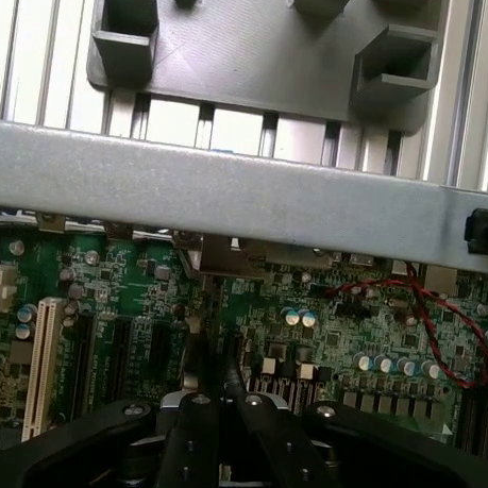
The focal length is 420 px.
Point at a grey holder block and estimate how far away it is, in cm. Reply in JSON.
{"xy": [396, 67], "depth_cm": 23.9}
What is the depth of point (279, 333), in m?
0.24
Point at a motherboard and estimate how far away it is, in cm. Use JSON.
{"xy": [91, 331], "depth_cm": 23.0}
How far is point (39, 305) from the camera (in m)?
0.22
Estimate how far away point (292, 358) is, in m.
0.24
